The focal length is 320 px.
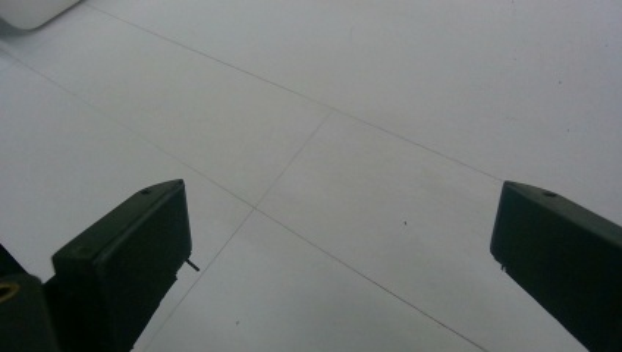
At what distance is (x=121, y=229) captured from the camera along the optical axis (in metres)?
0.067

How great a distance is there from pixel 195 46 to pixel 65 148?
0.138m

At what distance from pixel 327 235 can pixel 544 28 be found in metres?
0.242

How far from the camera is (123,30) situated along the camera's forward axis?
1.044ft

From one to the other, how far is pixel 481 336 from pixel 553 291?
0.100 m

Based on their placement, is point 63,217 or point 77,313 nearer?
point 77,313

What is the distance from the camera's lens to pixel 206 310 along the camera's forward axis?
17.6cm

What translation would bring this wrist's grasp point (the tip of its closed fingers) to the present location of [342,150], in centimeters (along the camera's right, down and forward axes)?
(1.3, -2.4, 10.4)

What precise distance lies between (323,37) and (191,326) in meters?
0.241

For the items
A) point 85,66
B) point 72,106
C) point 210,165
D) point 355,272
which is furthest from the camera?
point 85,66

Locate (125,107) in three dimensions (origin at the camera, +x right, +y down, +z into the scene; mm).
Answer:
(-153, -56, 263)

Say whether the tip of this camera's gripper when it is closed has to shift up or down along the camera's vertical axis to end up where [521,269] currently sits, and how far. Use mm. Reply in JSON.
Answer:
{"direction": "down", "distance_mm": 18}

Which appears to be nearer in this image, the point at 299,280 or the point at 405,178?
the point at 299,280

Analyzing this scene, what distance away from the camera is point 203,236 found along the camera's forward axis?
0.198 metres

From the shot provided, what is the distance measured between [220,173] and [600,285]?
0.649 ft

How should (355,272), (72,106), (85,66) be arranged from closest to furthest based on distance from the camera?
1. (355,272)
2. (72,106)
3. (85,66)

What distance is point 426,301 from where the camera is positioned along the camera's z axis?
165 mm

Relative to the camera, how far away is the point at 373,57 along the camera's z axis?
0.845 feet

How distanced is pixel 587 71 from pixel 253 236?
0.260 metres

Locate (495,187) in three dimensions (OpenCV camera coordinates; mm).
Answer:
(111, 7, 191)

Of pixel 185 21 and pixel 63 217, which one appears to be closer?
pixel 63 217

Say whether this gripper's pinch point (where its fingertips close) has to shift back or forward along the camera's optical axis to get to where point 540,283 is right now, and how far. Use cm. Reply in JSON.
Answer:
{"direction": "back", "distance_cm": 3.6}

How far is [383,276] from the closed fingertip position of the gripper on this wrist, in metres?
0.084

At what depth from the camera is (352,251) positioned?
0.182 m

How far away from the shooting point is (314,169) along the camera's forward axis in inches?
8.35

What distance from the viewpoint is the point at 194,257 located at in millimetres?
192

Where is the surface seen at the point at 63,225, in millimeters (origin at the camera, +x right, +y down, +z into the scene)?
(-167, 33, 214)
